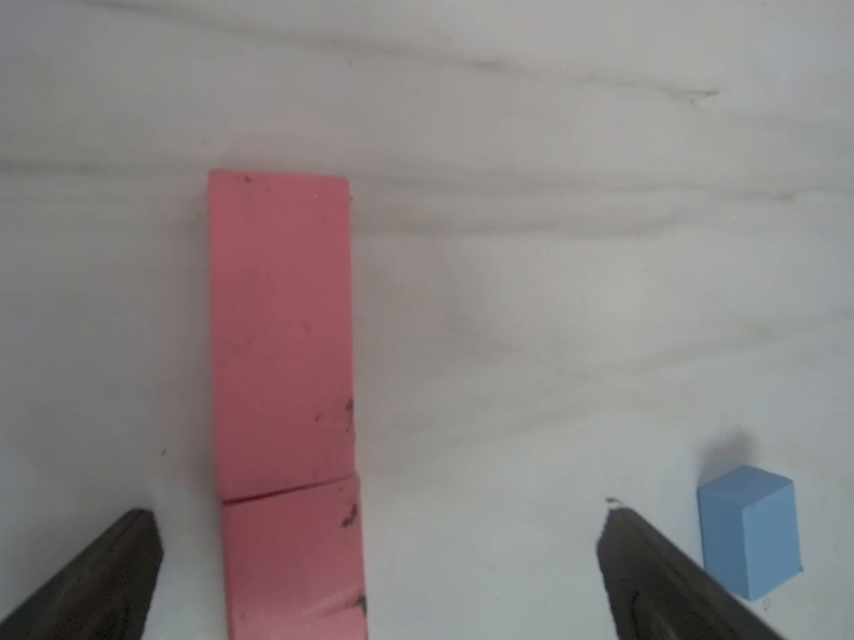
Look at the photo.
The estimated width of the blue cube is 1.2 in.
